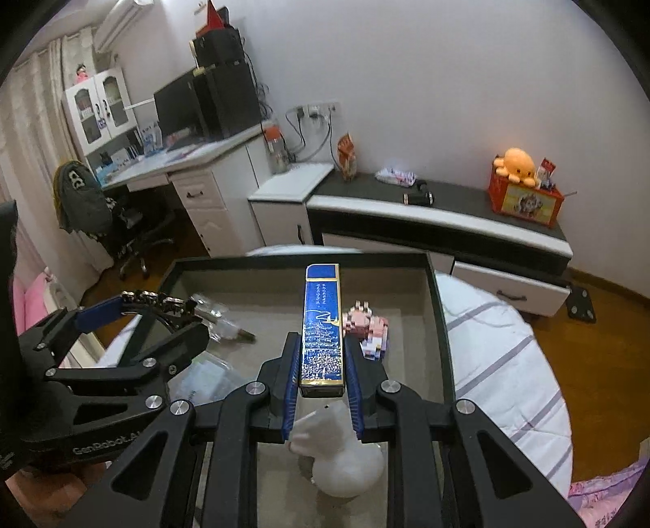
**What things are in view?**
In view are a gripper holding a narrow blue and gold box, a tray with a white figurine and a pink blocky toy, a desk with a monitor and speakers, an office chair, a low cabinet, curtains and an orange plush toy.

**Is it the spot at x=471, y=443 or the tray near x=436, y=309 that's closer to the camera?**
The spot at x=471, y=443.

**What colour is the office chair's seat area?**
The office chair is dark, close to black.

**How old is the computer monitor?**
Can't tell from the photo.

**how far away is the spot at x=350, y=128 from the camera in this shot
(in centimetres) A rough figure will do. Say it as you would aloud.**
One hundred three centimetres.

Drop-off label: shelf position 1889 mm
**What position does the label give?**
1889 mm

